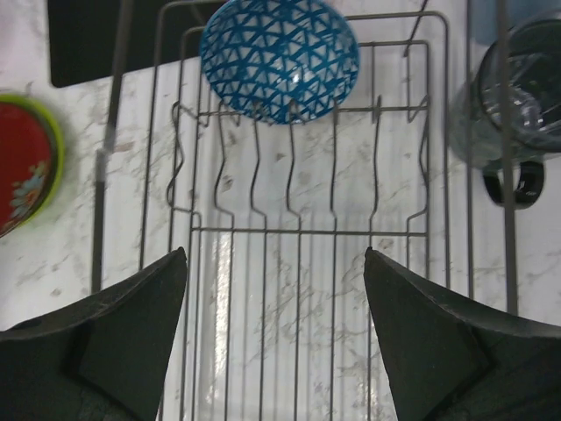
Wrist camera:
Operator: If I wanted my jaws lined up with the dish rack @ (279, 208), how far would I slide sideways, in centimetres? Leave out the unit. Count right as positive.
Robot: 0.3
Operator: Along the gripper's pointing direction, how far is the fingertip plane from the red plate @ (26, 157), in centimetres? Leave out the unit.
Robot: 19.3
Operator: Along the direction of approach, how far does the dish rack lie ahead of the tips, in centimetres? Leave out the unit.
Robot: 13.3
Operator: How far off are the gripper fingertips from the patterned bowl @ (273, 54), in centimetres? Leave out the unit.
Robot: 21.1
Operator: Sideways distance, fingertips to the red plate, in centimetres? Leave out the unit. Count right as positive.
Robot: -25.9
